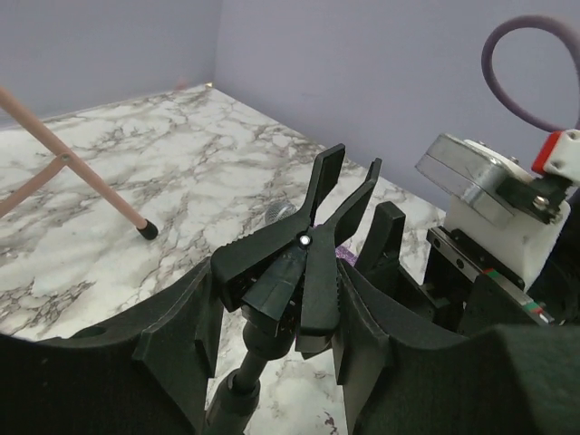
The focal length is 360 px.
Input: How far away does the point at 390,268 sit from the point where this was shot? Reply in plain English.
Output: It's 244 millimeters away.
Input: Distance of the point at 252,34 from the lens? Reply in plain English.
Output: Roughly 805 millimeters from the viewpoint.
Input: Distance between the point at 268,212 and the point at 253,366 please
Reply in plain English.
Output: 365 millimeters or so.
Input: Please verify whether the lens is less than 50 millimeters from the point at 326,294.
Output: No.
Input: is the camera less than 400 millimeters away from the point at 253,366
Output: Yes.
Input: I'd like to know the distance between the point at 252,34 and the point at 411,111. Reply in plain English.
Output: They're about 402 millimeters apart.
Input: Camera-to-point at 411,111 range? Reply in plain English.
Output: Around 701 millimeters.
